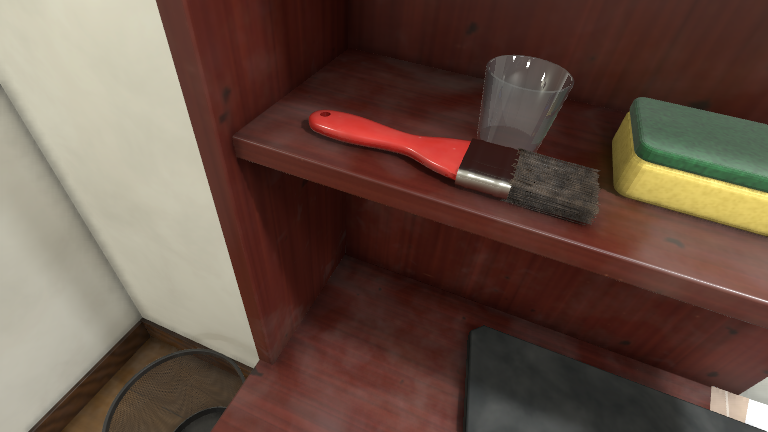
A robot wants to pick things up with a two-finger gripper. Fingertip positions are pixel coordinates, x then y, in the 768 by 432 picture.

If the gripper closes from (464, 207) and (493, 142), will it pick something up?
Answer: Yes

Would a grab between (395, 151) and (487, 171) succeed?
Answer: No

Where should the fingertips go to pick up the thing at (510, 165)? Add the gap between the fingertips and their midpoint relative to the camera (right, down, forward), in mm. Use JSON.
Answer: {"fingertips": [[455, 206], [501, 143]], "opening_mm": 71, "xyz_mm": [54, -24, 223]}

